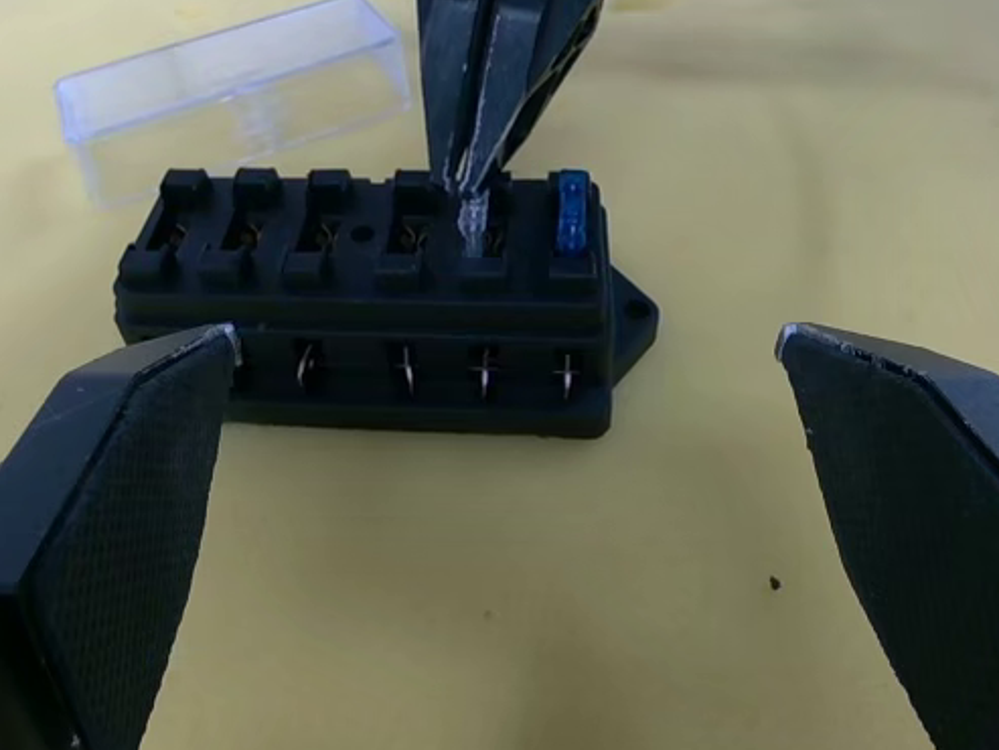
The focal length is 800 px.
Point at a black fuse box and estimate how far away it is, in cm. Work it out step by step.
Location: (367, 319)
Edge pixels: (116, 299), (655, 306)
Apparent span = √((655 - 116)² + (306 - 299)²) = 539 px
Real span ≈ 10.4 cm
Depth = focal length · real span / apparent span = 800 · 10.4 / 539 = 15.4 cm
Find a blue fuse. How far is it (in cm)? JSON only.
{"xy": [576, 183], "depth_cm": 14.6}
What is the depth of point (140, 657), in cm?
7.3
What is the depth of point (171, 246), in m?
0.153
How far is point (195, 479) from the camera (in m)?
0.088
